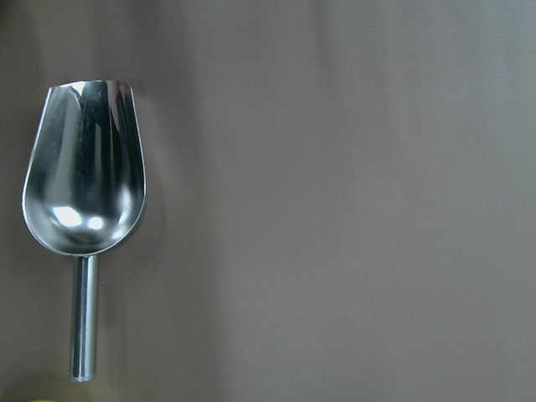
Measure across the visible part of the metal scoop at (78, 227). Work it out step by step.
True size ≈ 8.2 cm
Endpoints: (23, 214), (125, 238)
Apparent size = √((125 - 23)² + (238 - 214)²) = 105 px
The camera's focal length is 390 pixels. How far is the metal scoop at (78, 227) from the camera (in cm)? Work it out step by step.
Depth = focal length × true size / apparent size = 390 × 8.2 / 105 = 30.5 cm
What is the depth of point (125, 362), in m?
0.35
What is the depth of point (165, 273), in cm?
34.7
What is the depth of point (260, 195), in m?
0.34
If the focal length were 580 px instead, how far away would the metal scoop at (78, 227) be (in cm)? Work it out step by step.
Depth = focal length × true size / apparent size = 580 × 8.2 / 105 = 45.3 cm
